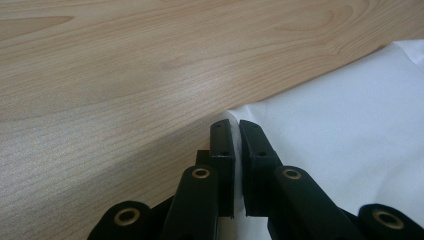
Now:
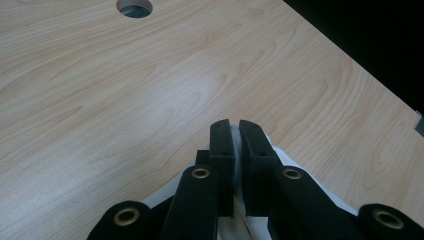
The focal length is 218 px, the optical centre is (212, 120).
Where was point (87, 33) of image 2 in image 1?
out of view
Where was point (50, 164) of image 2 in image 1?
[243, 18]
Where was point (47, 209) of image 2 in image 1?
[250, 53]
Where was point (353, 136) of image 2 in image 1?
out of view
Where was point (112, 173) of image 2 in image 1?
[296, 44]
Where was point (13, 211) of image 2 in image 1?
[222, 44]
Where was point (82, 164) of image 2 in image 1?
[270, 28]
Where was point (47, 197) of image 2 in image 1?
[247, 43]
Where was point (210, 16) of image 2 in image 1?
out of view
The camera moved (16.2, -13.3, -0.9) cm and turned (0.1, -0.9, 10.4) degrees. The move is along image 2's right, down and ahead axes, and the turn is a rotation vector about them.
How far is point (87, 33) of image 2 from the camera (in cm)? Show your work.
In image 1: out of view, so can't triangulate
Depth ≈ 27.2 cm
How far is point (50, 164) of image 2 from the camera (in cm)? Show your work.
In image 1: (243, 18)
Lens distortion: small
Corrected for the turn = (243, 18) rotated by (-0.1, 0.9, -10.4) degrees = (228, 14)
Parallax in x = 228 - 50 = 178 px
Pixels from centre = 228 - 212 = 16 px
Depth = (focal length * move right - pixels from centre * move ahead) / parallax = (218 * 16.2 - 16 * (-0.9)) / 178 = (3531.6 - (-14.4)) / 178 = 3546 / 178 = 19.9 cm
